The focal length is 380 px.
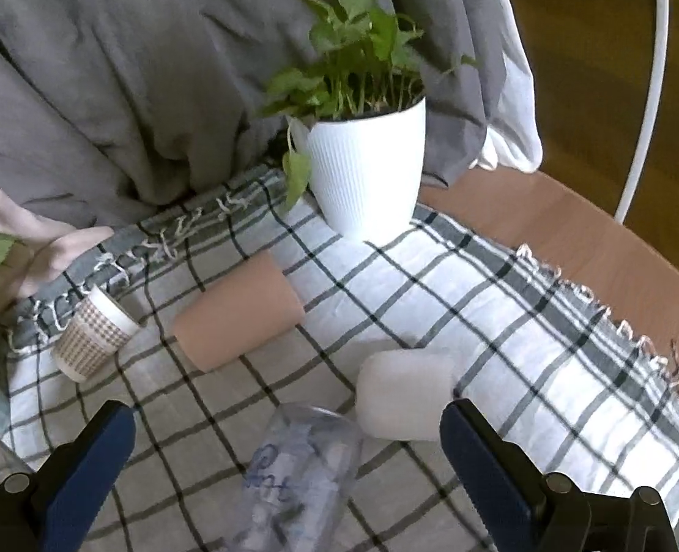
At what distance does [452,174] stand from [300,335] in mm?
290

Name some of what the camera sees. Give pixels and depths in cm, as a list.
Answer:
- white cup [403,388]: 23.6 cm
- white plant pot [367,168]: 33.3 cm

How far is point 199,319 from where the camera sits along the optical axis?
0.297 metres

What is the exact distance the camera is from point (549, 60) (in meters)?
0.372

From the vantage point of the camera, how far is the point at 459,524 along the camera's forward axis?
21.6 cm

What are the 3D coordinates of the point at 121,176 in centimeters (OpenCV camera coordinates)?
(-25.2, -12.2, 38.0)

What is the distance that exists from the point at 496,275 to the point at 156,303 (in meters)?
0.370

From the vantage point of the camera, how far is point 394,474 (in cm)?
25.0

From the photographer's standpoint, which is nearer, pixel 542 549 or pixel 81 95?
pixel 542 549

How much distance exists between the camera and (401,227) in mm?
417

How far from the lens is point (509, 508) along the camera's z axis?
0.066 m

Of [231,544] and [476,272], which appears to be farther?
[476,272]

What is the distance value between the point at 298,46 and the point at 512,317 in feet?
1.272

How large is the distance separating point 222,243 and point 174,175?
113 millimetres

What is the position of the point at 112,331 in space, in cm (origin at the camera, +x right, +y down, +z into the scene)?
(-22.3, 5.4, 32.2)

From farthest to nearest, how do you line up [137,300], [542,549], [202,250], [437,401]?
[202,250]
[137,300]
[437,401]
[542,549]

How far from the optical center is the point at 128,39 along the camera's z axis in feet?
0.941

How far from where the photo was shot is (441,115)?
43.4 centimetres
